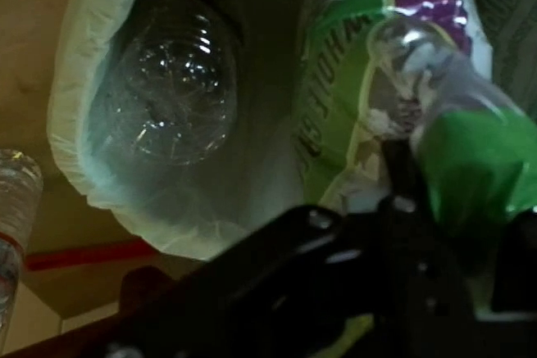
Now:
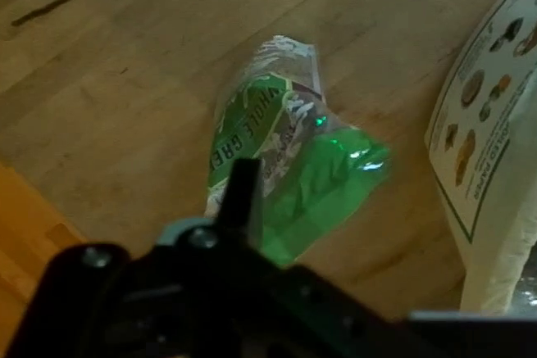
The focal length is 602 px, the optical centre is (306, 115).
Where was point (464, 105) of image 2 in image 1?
out of view
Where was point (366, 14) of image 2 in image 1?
out of view
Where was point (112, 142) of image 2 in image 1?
out of view
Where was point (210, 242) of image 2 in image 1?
on the gripper
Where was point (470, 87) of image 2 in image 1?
out of view
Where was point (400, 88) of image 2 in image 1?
out of view
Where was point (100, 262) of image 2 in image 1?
on the gripper
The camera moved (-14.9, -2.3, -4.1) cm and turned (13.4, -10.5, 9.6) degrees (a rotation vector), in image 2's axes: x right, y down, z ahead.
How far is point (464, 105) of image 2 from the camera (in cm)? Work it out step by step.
In image 1: out of view, so can't triangulate
Estimated depth ≈ 42.4 cm
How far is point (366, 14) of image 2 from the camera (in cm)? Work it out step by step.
In image 1: out of view, so can't triangulate
Estimated depth ≈ 46.3 cm
